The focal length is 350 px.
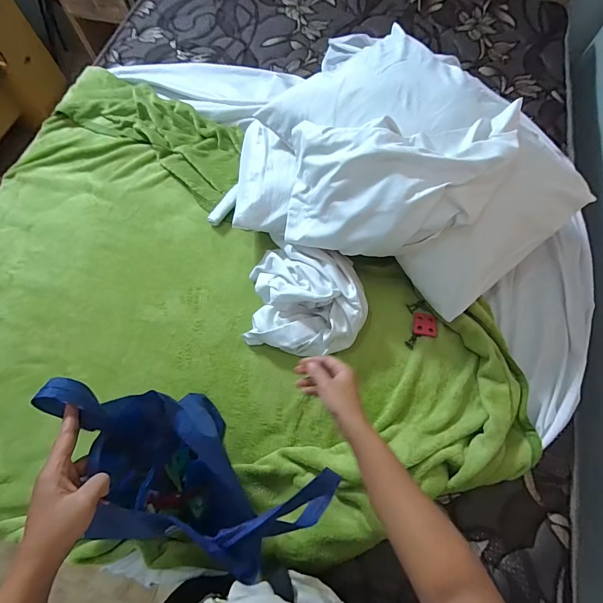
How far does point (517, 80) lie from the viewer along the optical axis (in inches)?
45.80

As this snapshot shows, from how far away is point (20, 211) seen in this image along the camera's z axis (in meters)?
0.994

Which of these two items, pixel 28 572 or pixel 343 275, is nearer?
pixel 28 572

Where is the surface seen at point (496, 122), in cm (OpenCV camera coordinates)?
(38.9, -35.7, 69.5)

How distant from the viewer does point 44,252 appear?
929 mm

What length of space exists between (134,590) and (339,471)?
1.055 metres

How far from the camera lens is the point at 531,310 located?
82.7 centimetres

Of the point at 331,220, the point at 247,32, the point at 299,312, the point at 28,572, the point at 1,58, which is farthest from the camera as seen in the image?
the point at 1,58

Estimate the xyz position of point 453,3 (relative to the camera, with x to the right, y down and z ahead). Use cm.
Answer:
(59.6, -117.0, 136.8)

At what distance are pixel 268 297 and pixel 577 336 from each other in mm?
715

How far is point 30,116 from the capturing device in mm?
1767

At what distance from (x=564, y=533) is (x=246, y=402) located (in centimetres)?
65.9

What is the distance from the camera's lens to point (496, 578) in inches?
24.95

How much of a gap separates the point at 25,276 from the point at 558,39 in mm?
1915

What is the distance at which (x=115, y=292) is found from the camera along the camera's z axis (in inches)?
33.92

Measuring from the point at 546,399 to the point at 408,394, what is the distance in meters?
0.286

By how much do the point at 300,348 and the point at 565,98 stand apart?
1229 millimetres

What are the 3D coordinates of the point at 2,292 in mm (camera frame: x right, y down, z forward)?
(-762, -24, 890)

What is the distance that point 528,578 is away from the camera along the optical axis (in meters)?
0.626

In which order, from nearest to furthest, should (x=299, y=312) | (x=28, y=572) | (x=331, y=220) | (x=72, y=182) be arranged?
(x=28, y=572) < (x=331, y=220) < (x=299, y=312) < (x=72, y=182)

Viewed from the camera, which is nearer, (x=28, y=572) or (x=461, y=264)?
(x=28, y=572)

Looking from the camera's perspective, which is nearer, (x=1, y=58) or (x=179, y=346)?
(x=179, y=346)

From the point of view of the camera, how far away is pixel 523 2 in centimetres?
135.7
